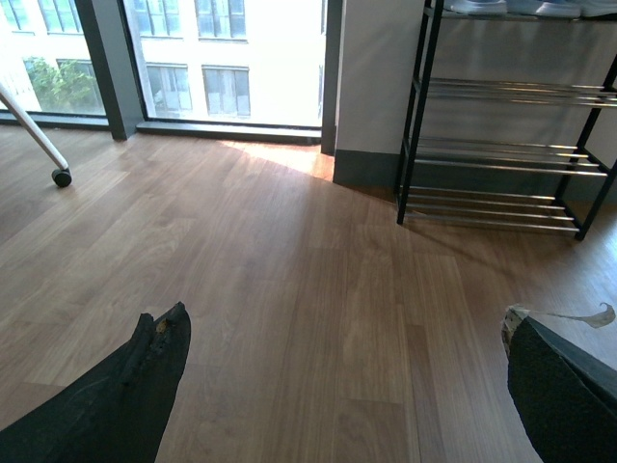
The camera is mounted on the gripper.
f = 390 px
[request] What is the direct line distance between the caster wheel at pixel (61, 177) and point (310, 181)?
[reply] about 2.6 feet
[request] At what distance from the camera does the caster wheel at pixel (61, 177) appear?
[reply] about 4.0 feet
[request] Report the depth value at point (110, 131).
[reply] about 5.3 feet
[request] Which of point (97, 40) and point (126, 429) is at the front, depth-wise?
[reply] point (126, 429)
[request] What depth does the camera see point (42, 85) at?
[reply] about 5.7 feet
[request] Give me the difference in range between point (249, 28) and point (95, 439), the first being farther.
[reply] about 4.6 feet
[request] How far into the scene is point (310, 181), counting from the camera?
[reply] about 4.1 feet
